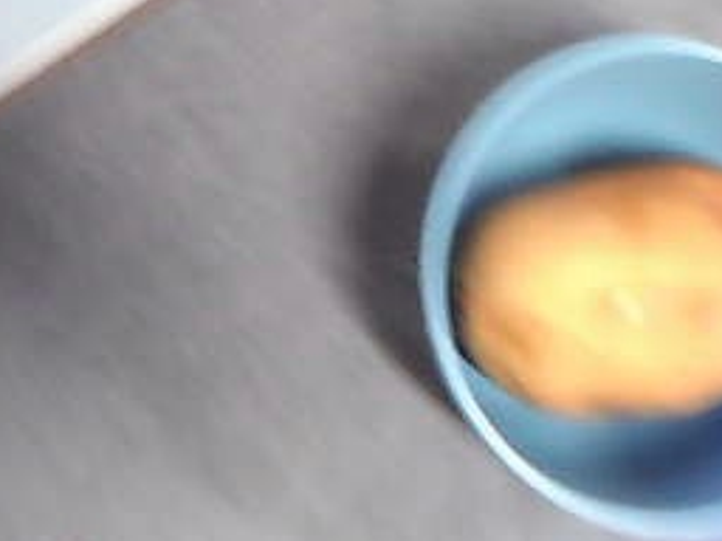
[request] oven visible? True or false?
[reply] False
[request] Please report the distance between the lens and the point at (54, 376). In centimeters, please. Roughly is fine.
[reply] 33
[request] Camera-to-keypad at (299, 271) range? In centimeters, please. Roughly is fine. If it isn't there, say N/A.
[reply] N/A
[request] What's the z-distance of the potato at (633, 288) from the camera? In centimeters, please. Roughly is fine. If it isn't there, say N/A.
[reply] 30
